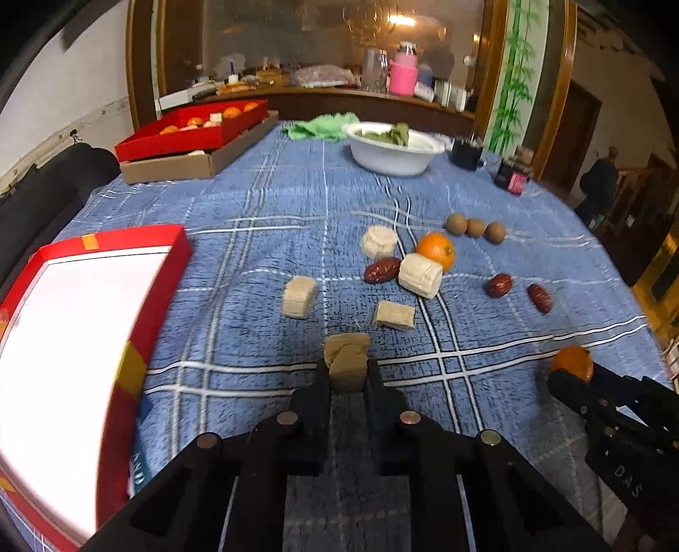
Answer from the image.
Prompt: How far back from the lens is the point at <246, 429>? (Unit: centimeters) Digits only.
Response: 11.7

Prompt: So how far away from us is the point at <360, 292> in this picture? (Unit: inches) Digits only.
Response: 7.2

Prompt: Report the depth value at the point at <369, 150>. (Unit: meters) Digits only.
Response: 0.297

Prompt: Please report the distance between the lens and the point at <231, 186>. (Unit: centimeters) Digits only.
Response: 28.5

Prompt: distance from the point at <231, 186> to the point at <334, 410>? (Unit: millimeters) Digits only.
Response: 287

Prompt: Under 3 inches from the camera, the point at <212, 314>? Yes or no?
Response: no

